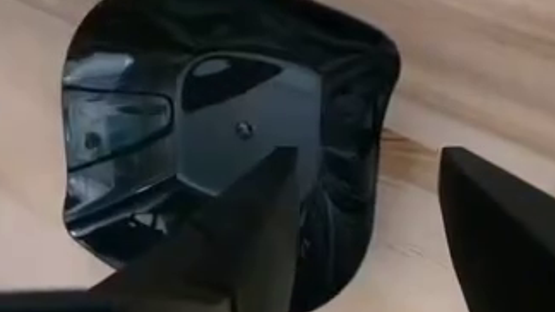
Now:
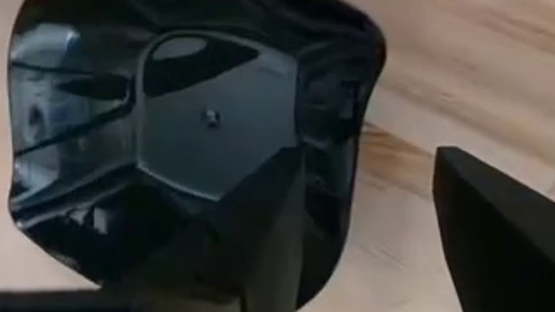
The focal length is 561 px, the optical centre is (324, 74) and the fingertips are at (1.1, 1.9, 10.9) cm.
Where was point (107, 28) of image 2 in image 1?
[154, 52]
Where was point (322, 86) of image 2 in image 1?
[348, 99]
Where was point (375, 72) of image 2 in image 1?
[391, 83]
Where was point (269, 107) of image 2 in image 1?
[297, 118]
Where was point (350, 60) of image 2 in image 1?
[368, 73]
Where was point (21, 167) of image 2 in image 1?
[77, 182]
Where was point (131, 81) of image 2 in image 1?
[171, 99]
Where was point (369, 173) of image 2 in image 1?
[392, 177]
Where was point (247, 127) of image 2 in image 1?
[276, 138]
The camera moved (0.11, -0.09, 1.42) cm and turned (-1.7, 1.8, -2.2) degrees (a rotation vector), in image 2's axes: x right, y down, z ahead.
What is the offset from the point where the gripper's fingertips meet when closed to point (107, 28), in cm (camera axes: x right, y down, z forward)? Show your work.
Same point in image 1: (154, 52)
Lens distortion: small
With the camera's turn undone = (154, 52) rotated by (1.7, -1.8, 2.2) degrees = (136, 28)
Shift in x = 136 − 107 = 29 px
Pixels from centre = 136 − 324 = -188 px
Depth = (focal length × move right − pixels from centre × move ahead) ÷ shift = (561 × 0.11 − (-188) × 1.42) ÷ 29 = (61.71 − (-266.96)) ÷ 29 = 328.67 ÷ 29 = 11.3 cm
Right of the camera = (x − centre x) × depth ÷ focal length = (107 − 324) × 11.3 ÷ 561 = -4.4 cm
Down from the camera = (y − centre y) × depth ÷ focal length = (28 − 74) × 11.3 ÷ 561 = -0.9 cm
Offset = (right, down, depth) − fingertips = (-4.4, -0.9, 11.3) − (1.1, 1.9, 10.9) = (-5.5, -2.8, 0.4) cm
Between the fingers? no
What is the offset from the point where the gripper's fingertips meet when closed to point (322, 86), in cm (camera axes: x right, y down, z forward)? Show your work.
Same point in image 1: (348, 99)
Lens distortion: small
With the camera's turn undone = (348, 99) rotated by (1.7, -1.8, 2.2) degrees = (330, 83)
Shift in x = 330 − 322 = 8 px, too small to triangulate
Depth by eye ≈ 11.1 cm
Right of the camera = (x − centre x) × depth ÷ focal length = (322 − 324) × 11.1 ÷ 561 = 0.0 cm
Down from the camera = (y − centre y) × depth ÷ focal length = (86 − 74) × 11.1 ÷ 561 = 0.2 cm
Offset = (right, down, depth) − fingertips = (0.0, 0.2, 11.1) − (1.1, 1.9, 10.9) = (-1.1, -1.7, 0.2) cm
Between the fingers? maybe
